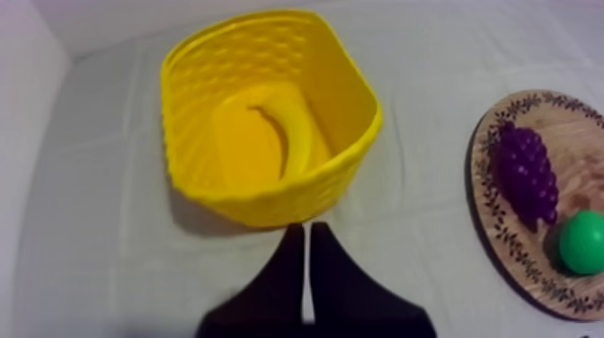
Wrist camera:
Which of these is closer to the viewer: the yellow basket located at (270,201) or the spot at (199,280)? the yellow basket located at (270,201)
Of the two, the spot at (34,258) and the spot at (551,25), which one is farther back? the spot at (551,25)
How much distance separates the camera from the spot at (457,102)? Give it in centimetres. 43.5 cm
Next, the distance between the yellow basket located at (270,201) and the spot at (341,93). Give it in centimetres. 14.6 cm
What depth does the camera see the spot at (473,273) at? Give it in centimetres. 32.1 cm
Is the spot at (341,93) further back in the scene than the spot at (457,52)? no
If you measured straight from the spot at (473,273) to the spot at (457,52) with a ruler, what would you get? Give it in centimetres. 34.2 cm
